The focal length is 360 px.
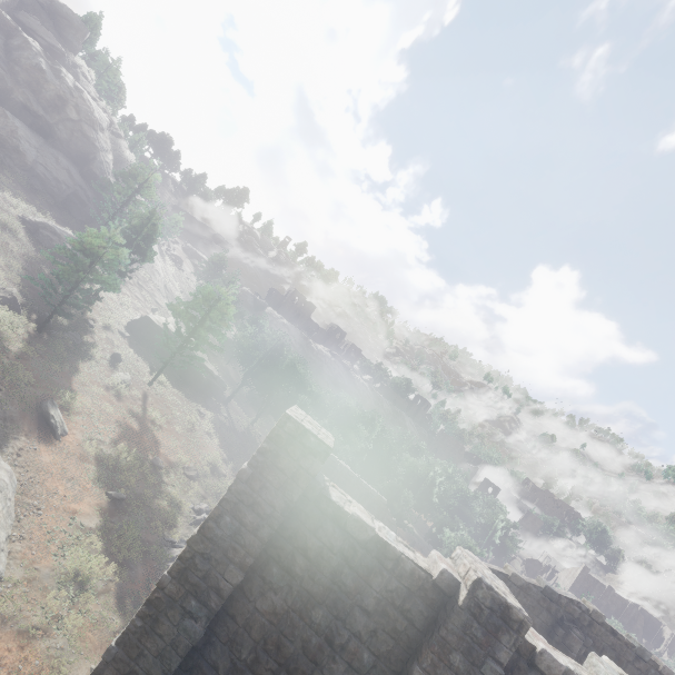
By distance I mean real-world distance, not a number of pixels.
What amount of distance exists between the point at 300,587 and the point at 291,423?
3.44 m

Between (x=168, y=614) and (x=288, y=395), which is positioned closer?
(x=168, y=614)

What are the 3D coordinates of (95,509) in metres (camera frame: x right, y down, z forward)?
(-12.59, 8.94, 18.59)

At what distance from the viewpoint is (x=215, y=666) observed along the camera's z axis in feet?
24.4

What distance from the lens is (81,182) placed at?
44.6 m

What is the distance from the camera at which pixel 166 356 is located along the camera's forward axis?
40.0 meters

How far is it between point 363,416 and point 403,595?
3993cm

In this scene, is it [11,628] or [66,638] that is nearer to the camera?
[11,628]

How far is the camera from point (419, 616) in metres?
7.34

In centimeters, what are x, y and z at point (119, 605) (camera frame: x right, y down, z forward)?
(-953, 1171, 1570)

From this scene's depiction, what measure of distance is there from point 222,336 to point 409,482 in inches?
1689

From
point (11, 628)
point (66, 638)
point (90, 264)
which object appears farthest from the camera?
point (90, 264)

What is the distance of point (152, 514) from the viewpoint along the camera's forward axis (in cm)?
2129

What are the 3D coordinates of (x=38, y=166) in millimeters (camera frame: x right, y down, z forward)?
(-33249, -19044, 39352)

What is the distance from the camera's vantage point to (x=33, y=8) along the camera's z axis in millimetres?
50573

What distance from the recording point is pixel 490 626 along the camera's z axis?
22.6 ft

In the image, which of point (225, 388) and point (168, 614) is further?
point (225, 388)

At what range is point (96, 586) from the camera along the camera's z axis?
15566 millimetres

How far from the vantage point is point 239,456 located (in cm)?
3694

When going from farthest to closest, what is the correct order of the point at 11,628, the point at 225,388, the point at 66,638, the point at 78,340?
the point at 225,388 > the point at 78,340 > the point at 66,638 > the point at 11,628

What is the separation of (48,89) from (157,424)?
41.9 m

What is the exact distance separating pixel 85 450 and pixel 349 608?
799 inches

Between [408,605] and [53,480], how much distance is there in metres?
19.0
